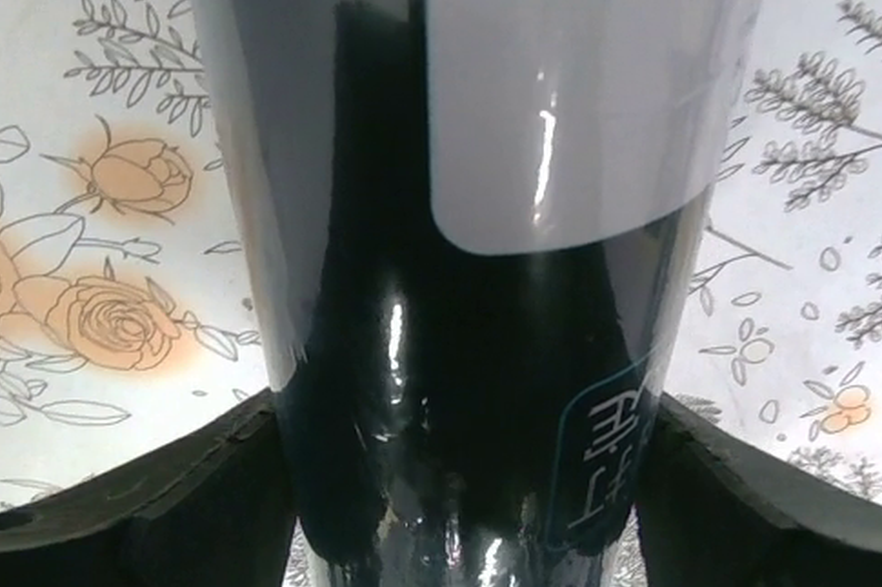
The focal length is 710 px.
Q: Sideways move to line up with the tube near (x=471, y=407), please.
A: right 0.2 cm
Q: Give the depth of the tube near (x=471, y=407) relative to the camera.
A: 9.0 cm
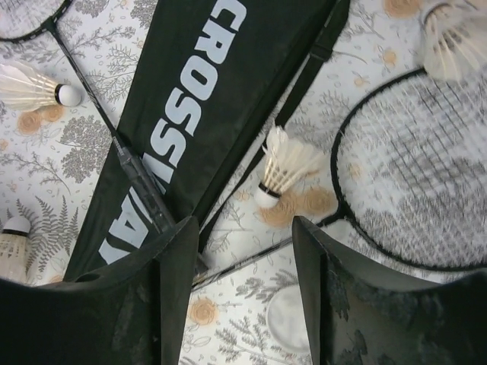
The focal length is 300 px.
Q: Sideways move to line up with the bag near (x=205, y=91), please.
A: left 4.5 cm
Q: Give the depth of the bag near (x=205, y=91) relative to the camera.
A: 35.2 cm
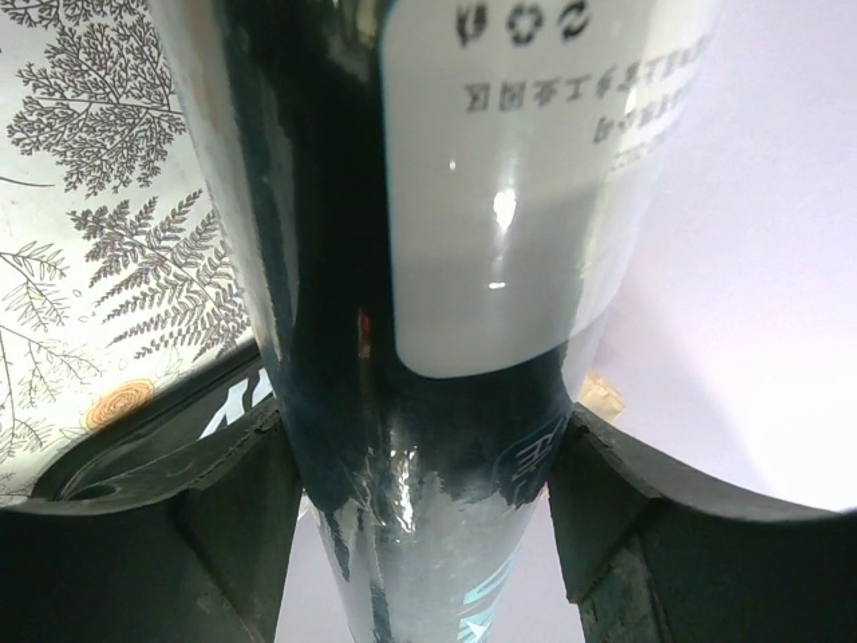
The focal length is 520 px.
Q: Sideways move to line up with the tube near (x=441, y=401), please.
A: right 0.4 cm
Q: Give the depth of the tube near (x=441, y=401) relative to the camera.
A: 8.3 cm
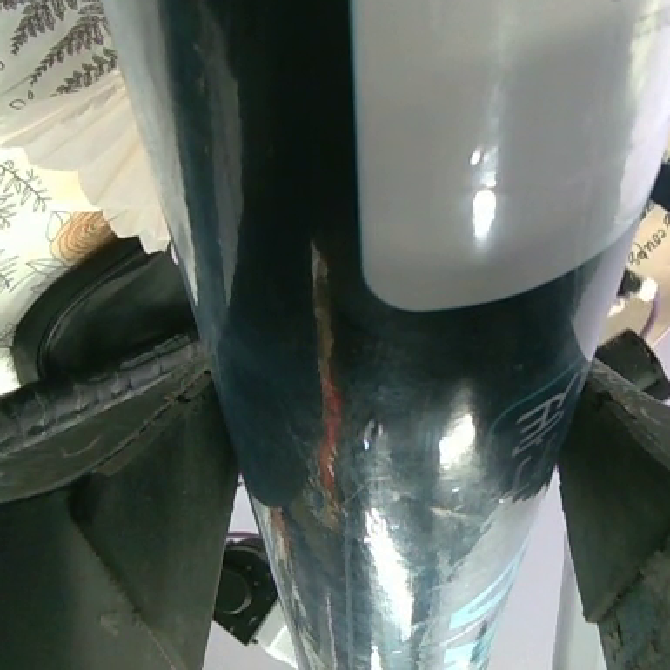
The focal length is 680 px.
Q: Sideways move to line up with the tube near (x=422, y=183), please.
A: right 0.4 cm
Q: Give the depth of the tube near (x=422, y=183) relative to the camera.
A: 6.5 cm
